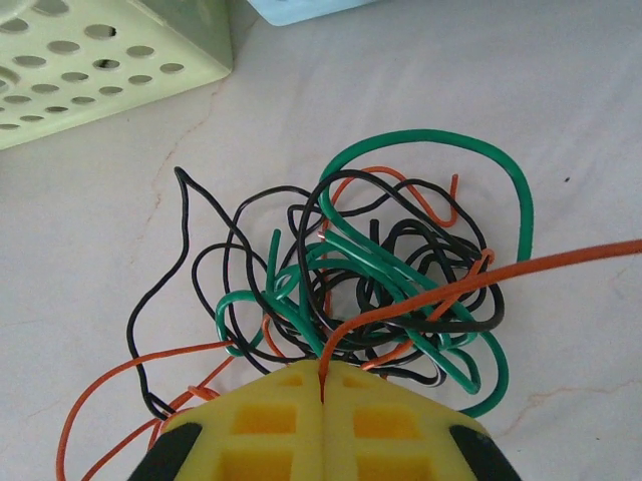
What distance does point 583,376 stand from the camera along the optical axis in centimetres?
12.1

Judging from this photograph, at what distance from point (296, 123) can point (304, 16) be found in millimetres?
37

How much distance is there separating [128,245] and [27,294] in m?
0.07

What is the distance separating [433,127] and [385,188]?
2.9 cm

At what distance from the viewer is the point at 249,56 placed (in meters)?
0.16

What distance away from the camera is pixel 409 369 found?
0.448ft

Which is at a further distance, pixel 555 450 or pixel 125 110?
pixel 125 110

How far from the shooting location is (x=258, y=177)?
15.6 centimetres

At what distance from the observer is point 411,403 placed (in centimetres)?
7.1

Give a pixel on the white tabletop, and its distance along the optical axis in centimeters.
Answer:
(562, 90), 12.2 centimeters

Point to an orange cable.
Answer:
(482, 276)

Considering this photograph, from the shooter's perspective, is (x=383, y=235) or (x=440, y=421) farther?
(x=383, y=235)

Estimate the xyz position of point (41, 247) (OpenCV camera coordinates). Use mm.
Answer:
(-139, 3, 195)

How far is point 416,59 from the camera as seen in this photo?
0.14 metres

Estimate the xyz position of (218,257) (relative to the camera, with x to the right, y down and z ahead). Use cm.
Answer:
(-4.1, 0.7, 16.2)

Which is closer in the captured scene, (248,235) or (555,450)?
(555,450)

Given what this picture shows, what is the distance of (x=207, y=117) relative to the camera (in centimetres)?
16.3

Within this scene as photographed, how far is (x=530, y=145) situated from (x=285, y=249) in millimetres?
91

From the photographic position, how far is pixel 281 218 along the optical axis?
0.15 metres
